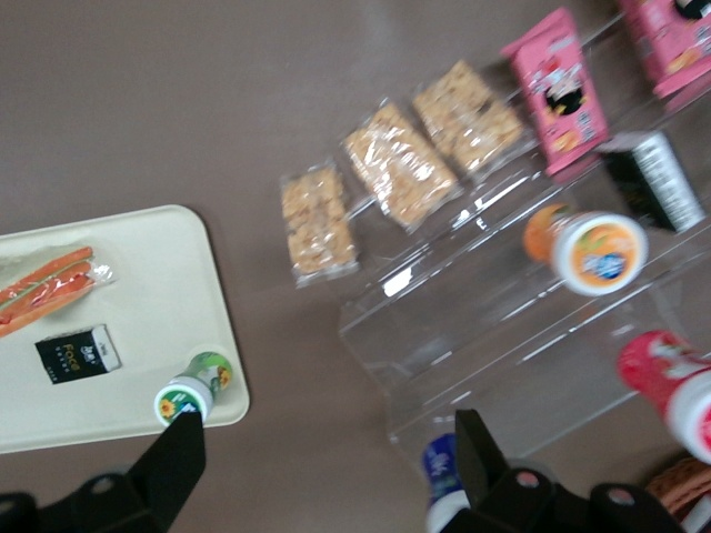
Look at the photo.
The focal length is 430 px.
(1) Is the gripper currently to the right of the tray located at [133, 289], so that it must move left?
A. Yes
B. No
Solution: A. Yes
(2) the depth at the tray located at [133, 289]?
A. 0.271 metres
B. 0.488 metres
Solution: B. 0.488 metres
